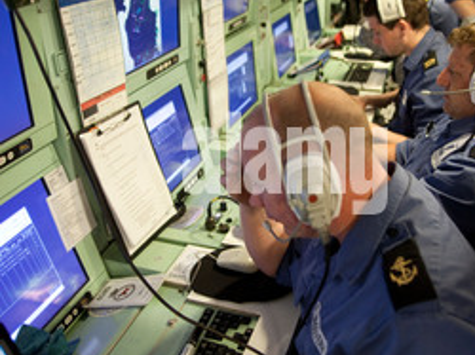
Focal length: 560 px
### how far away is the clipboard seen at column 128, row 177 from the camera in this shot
119.4cm.

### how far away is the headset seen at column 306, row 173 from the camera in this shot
76.9cm.

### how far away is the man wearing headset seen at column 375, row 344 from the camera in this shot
80.0cm.

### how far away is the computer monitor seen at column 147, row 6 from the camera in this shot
126.1cm.

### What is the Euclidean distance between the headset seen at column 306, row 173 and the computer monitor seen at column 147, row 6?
71.6cm.

